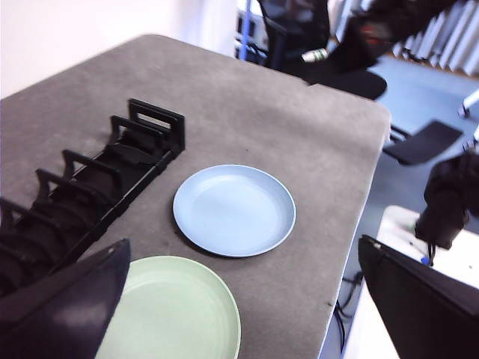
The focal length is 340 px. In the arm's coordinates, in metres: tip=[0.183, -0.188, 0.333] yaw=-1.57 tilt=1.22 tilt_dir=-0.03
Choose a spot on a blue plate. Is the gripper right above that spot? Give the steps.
Blue plate: pixel (234, 210)
Where the gripper would land: below the image
Offset right in the image ≈ 0.006 m
Offset up in the image ≈ 0.318 m
Image right, in the arm's axes = (cos(yaw), sin(yaw)) = (cos(-1.57), sin(-1.57)) = (0.001, -1.000)
Image up, in the arm's axes = (-sin(yaw), cos(yaw)) = (1.000, 0.001)
Move = offset right × image right + offset up × image up = 0.006 × (0.001, -1.000) + 0.318 × (1.000, 0.001) = (0.318, -0.006) m
New position = tip + move = (0.183, -0.188) + (0.318, -0.006) = (0.501, -0.194) m
Distance to move = √(0.318² + (-0.006)²) = 0.318 m
Lined up (within 0.02 m)? 0.318 ≥ 0.02, so no
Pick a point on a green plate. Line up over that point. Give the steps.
Green plate: pixel (175, 310)
Where the gripper would land: below the image
Offset right in the image ≈ -0.066 m
Offset up in the image ≈ 0.139 m
Image right, in the arm's axes = (cos(yaw), sin(yaw)) = (cos(-1.57), sin(-1.57)) = (0.001, -1.000)
Image up, in the arm's axes = (-sin(yaw), cos(yaw)) = (1.000, 0.001)
Move = offset right × image right + offset up × image up = -0.066 × (0.001, -1.000) + 0.139 × (1.000, 0.001) = (0.139, 0.066) m
New position = tip + move = (0.183, -0.188) + (0.139, 0.066) = (0.322, -0.122) m
Distance to move = √(0.139² + 0.066²) = 0.154 m
Lined up to begin with (within 0.02 m)? 0.154 ≥ 0.02, so no
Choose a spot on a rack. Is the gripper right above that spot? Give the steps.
Rack: pixel (90, 194)
Where the gripper would land: below the image
Offset right in the image ≈ -0.198 m
Offset up in the image ≈ 0.263 m
Image right, in the arm's axes = (cos(yaw), sin(yaw)) = (cos(-1.57), sin(-1.57)) = (0.001, -1.000)
Image up, in the arm's axes = (-sin(yaw), cos(yaw)) = (1.000, 0.001)
Move = offset right × image right + offset up × image up = -0.198 × (0.001, -1.000) + 0.263 × (1.000, 0.001) = (0.263, 0.198) m
New position = tip + move = (0.183, -0.188) + (0.263, 0.198) = (0.446, 0.010) m
Distance to move = √(0.263² + 0.198²) = 0.329 m
Lined up (within 0.02 m)? 0.329 ≥ 0.02, so no
